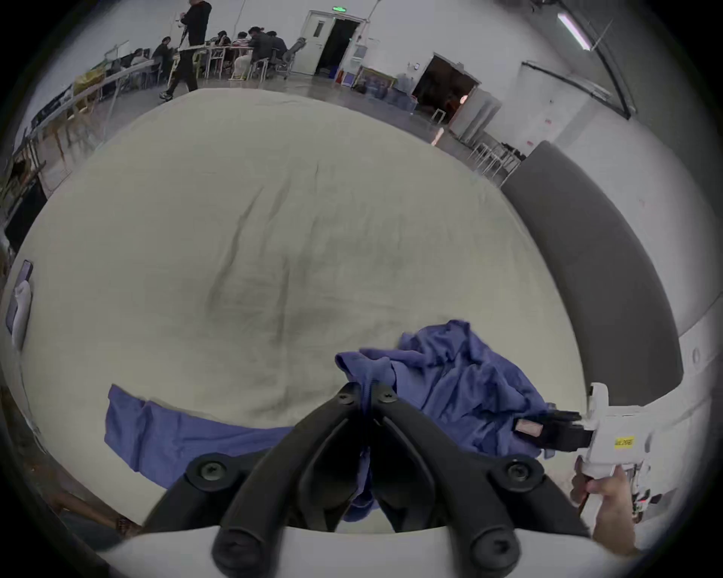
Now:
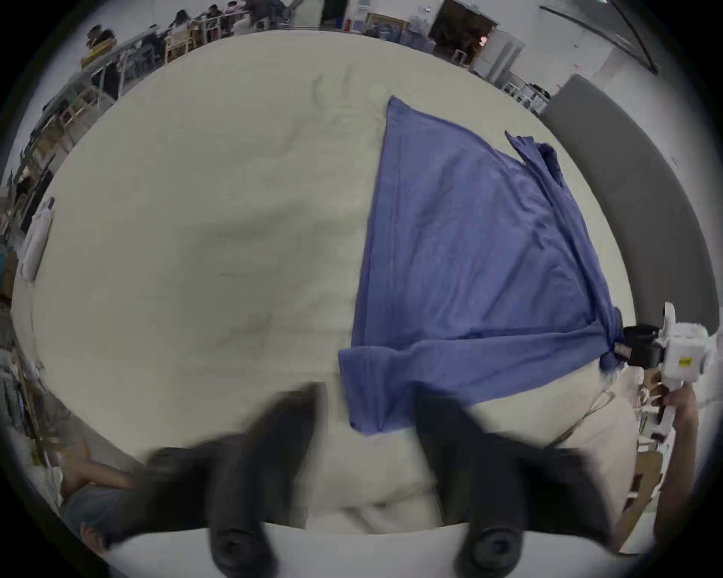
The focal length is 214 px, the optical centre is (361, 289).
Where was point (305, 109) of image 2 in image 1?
[220, 265]
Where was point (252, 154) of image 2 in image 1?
[175, 328]
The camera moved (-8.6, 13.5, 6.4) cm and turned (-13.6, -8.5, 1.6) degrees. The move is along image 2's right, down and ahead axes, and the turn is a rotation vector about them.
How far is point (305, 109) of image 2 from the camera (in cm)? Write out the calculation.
Same point in image 1: (220, 265)
Lens distortion: too large to triangulate
Estimated depth: about 19.9 cm
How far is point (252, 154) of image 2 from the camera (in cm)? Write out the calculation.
Same point in image 1: (175, 328)
Lens distortion: too large to triangulate
Estimated depth: about 16.5 cm
